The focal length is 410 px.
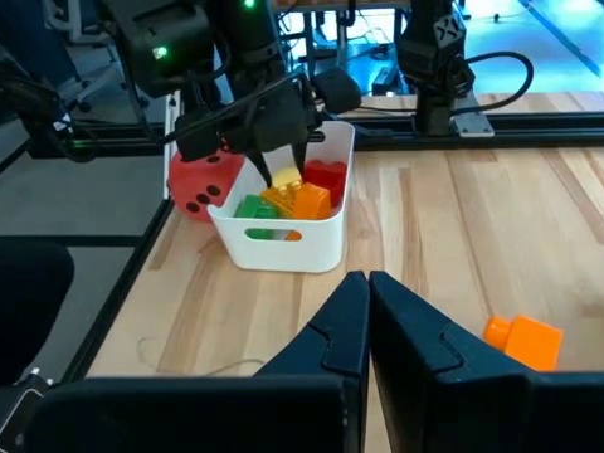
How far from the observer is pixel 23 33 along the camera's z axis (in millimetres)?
2622

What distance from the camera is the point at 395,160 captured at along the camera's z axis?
1.926 feet

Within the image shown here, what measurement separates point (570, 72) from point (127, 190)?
2872 millimetres

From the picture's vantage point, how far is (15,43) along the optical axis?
2598 mm

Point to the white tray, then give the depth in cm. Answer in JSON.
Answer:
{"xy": [281, 239], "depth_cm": 42.3}

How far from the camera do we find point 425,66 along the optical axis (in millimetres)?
507

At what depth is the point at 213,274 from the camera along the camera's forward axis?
457 millimetres

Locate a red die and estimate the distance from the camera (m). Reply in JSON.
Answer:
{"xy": [198, 183], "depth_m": 0.483}

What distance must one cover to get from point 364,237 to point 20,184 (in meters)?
2.350

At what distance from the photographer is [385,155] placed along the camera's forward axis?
0.598 meters

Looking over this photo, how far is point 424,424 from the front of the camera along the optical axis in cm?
6.6

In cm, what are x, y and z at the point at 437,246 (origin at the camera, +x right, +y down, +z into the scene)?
(15.3, 2.2, 45.3)

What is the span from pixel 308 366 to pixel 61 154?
2.446ft

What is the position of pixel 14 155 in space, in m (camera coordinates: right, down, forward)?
(-1.658, -0.412, 2.478)

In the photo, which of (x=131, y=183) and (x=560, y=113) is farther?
(x=131, y=183)

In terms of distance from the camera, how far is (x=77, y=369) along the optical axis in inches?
15.13

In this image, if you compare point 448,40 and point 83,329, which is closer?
point 83,329

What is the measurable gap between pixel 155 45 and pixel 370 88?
2.298m

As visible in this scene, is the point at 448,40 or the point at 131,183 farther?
the point at 131,183
